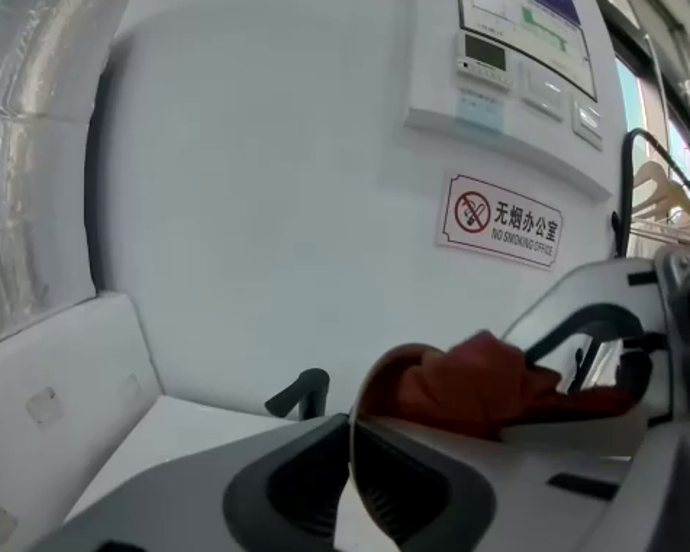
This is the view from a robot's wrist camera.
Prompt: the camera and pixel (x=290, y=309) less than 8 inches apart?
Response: nope

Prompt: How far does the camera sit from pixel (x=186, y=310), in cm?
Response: 36 centimetres

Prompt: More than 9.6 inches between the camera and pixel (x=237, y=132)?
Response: yep

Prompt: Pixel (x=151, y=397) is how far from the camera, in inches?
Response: 14 inches

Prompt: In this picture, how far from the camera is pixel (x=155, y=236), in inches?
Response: 13 inches

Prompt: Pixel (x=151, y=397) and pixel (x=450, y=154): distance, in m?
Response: 0.77 metres

